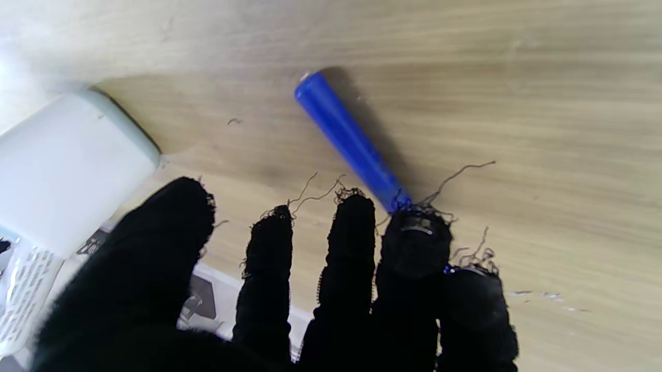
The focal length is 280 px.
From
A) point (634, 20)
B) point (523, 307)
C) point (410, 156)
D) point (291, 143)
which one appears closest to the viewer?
point (634, 20)

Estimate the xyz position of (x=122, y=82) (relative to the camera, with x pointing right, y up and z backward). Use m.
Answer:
(-0.146, 0.083, -0.203)

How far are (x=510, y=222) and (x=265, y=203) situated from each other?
185mm

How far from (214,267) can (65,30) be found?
2.057ft

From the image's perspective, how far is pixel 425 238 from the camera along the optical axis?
10.2 centimetres

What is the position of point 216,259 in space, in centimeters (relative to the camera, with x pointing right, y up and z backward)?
(-23.4, -13.7, -61.5)

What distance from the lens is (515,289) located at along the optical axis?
0.178 metres

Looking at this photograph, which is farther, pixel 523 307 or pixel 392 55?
pixel 523 307

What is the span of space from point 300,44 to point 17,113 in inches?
21.90

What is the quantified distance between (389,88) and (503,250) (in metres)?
0.112

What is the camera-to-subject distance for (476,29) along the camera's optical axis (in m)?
0.083

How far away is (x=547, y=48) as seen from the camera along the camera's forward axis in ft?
0.259

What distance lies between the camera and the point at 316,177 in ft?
0.603

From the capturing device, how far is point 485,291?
0.098 m

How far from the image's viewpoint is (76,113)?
0.212m

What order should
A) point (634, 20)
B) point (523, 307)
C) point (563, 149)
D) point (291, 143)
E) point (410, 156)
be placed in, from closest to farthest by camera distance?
1. point (634, 20)
2. point (563, 149)
3. point (410, 156)
4. point (291, 143)
5. point (523, 307)

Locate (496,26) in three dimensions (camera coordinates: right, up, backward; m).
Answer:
(0.049, 0.049, -0.080)

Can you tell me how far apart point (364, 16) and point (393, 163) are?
67mm

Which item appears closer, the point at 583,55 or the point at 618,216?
the point at 583,55

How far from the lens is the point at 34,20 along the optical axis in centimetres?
19.1

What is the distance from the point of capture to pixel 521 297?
0.182 metres

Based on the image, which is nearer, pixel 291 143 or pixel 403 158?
pixel 403 158
